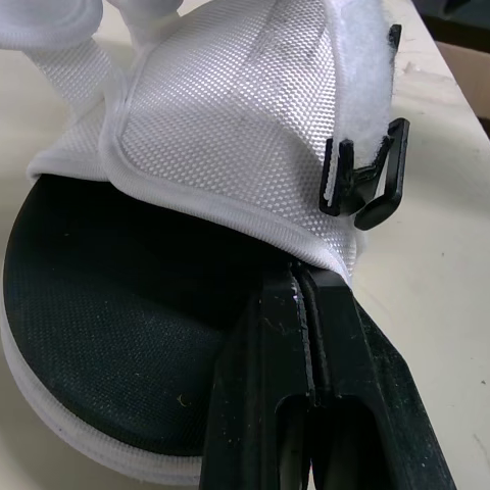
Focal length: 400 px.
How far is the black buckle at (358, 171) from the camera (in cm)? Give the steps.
Physical size ≈ 1.7 cm
Edge pixels: (324, 168), (403, 176)
Size in the image = sqrt((403 - 324)^2 + (176 - 168)^2) = 79 px
Depth = focal length * physical size / size in the image = 400 * 1.7 / 79 = 8.6 cm
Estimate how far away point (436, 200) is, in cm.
19.3
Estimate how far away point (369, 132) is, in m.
0.08
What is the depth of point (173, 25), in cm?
13.3
